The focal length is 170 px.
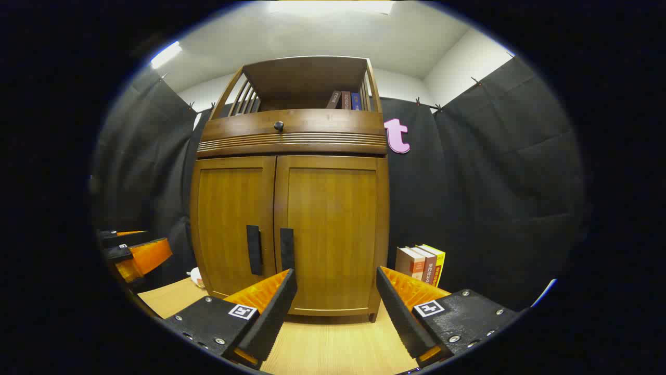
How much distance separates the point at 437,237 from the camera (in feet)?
3.382

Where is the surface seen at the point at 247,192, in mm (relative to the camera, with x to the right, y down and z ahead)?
(-231, 2, 404)

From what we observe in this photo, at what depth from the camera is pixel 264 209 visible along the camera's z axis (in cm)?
40.4

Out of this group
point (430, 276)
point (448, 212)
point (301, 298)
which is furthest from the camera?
point (448, 212)

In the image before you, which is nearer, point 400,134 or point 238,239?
point 238,239

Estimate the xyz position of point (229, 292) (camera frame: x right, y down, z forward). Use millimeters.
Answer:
(-345, 379, 368)

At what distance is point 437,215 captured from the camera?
1055 mm

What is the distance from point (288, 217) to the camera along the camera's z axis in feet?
1.313

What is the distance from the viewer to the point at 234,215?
394 mm

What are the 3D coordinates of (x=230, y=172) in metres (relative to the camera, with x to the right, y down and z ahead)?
(-0.295, -0.063, 0.404)

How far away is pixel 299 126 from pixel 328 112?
103 mm

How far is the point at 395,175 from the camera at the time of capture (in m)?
1.130

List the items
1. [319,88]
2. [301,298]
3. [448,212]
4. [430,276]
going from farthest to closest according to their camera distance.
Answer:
[448,212], [319,88], [430,276], [301,298]

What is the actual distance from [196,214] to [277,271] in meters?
0.318

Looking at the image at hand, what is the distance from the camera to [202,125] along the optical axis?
101.4cm

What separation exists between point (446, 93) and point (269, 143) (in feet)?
8.097

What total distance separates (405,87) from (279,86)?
2.095 m

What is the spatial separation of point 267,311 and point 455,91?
2572mm

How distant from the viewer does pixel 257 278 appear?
38.0cm

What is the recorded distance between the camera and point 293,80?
713mm

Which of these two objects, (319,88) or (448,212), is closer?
(319,88)

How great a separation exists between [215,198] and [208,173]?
90 millimetres

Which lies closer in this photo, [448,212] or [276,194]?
[276,194]
